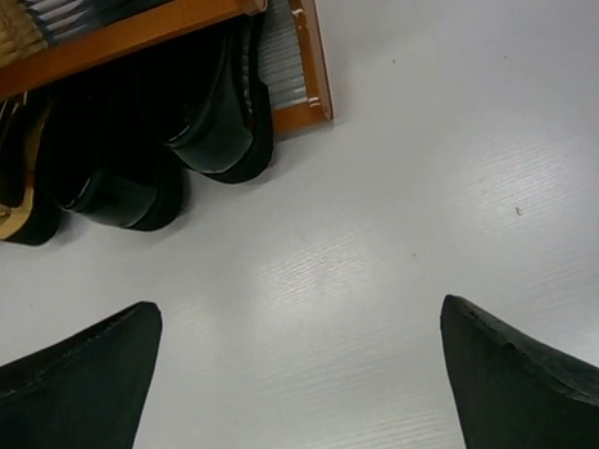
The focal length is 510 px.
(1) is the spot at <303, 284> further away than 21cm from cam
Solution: yes
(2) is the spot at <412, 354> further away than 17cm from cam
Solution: yes
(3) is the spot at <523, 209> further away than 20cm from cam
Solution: yes
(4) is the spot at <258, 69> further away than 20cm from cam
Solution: yes
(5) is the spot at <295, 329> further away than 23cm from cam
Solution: yes
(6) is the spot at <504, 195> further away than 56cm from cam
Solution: no
